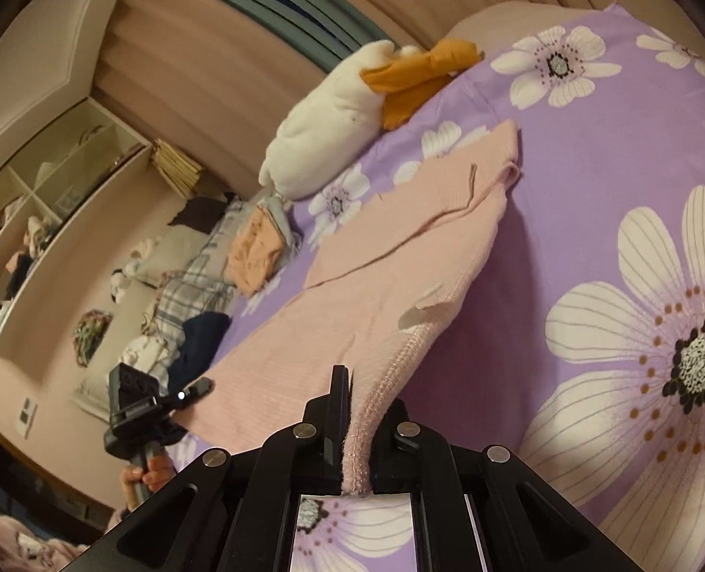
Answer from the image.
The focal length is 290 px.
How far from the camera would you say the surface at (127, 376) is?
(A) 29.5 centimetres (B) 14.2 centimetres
A
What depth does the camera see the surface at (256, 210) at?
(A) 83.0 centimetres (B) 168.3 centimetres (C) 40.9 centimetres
A
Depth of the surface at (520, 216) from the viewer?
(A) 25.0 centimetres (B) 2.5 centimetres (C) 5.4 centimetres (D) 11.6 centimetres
A
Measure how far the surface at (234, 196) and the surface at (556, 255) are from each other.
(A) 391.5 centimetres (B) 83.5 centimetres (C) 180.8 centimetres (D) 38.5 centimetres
C
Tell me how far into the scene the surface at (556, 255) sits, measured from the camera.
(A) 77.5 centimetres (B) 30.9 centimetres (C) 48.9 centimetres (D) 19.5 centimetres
D
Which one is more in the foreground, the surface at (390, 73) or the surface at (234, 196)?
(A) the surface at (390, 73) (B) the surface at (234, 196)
A
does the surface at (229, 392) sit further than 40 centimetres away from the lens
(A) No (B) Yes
A
